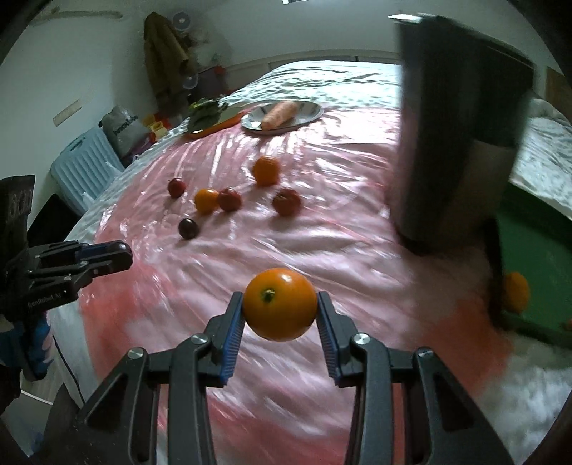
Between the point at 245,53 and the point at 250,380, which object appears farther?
the point at 245,53

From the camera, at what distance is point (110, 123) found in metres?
1.03

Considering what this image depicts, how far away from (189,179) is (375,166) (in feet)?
1.01

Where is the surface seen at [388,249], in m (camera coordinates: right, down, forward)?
(0.109, 0.010, 0.201)

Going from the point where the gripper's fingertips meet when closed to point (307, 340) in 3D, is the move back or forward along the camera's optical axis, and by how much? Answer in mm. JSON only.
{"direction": "forward", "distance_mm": 24}

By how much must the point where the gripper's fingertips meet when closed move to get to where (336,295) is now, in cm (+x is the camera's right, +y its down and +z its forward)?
(4.7, 1.0, 4.8)

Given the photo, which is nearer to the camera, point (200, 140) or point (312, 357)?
point (312, 357)

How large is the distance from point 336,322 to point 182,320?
0.491 feet

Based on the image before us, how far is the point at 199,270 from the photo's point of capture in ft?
0.72

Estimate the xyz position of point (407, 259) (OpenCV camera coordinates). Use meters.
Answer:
(0.125, 0.019, 0.190)

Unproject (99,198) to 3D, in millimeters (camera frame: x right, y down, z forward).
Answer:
(-504, -116, 455)

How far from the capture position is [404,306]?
0.522ft

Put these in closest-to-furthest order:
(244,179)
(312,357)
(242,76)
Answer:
(312,357) → (244,179) → (242,76)

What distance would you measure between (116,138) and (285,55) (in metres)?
1.56

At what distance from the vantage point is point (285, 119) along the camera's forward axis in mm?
433

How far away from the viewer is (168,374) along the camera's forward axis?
6.2 centimetres

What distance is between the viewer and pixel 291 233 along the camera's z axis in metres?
0.23

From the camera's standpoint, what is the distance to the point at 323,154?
0.31m

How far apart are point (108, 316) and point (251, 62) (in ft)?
7.43

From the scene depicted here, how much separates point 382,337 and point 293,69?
48.64 inches

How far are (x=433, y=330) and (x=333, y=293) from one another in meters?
0.10

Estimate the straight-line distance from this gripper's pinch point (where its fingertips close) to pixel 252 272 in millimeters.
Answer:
83

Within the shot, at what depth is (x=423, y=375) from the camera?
51 mm

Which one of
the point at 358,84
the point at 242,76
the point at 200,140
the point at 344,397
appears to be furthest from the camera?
the point at 242,76

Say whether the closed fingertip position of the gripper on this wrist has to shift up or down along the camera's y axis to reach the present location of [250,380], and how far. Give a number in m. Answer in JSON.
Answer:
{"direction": "down", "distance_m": 0.065}

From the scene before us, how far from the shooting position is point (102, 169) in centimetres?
104.5

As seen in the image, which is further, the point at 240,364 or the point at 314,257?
the point at 314,257
